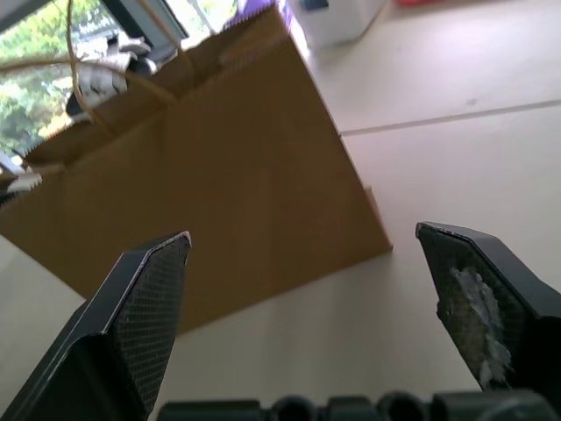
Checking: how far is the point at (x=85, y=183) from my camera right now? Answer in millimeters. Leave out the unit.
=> 196
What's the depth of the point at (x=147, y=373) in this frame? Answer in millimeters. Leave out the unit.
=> 71
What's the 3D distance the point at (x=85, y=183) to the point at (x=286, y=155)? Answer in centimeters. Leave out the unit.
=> 11.6
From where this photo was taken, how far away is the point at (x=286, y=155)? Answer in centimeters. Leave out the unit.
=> 18.7
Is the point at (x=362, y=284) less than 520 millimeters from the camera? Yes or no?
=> yes
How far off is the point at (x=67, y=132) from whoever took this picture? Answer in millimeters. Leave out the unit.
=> 234
